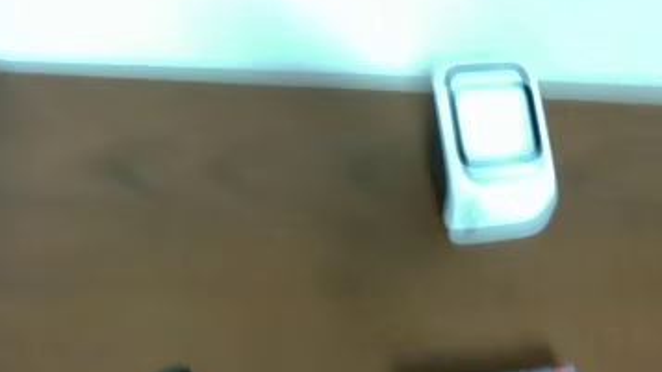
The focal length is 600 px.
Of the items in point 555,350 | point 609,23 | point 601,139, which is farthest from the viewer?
point 601,139

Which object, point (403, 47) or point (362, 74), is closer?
point (403, 47)

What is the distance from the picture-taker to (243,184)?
51.3 cm

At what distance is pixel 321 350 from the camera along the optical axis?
1.455 ft

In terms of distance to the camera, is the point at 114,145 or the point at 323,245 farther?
the point at 114,145

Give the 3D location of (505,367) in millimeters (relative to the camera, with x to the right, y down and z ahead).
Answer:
(131, 137, 439)

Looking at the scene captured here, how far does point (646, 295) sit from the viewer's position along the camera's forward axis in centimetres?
46.9

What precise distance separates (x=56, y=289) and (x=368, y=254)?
0.735ft

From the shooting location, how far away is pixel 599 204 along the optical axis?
0.51 meters

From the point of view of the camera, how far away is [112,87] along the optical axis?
0.56 metres

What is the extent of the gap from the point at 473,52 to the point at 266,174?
0.21 m

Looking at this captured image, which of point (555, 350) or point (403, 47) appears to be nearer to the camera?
point (555, 350)

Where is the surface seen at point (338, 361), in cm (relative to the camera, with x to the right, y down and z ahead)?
(0.7, 12.7, 44.0)

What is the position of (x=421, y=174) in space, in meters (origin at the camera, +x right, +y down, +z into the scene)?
(0.080, -0.010, 0.522)

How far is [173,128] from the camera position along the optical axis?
53.9 centimetres

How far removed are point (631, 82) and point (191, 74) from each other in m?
0.42

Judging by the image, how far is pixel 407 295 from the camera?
18.38 inches

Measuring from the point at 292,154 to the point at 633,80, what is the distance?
344mm

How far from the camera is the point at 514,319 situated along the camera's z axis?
1.501ft

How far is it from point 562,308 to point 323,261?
0.641 ft

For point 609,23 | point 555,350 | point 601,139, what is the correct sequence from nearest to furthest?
point 555,350 < point 609,23 < point 601,139

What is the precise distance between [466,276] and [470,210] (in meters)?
0.06

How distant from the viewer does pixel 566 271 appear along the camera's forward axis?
0.48 metres
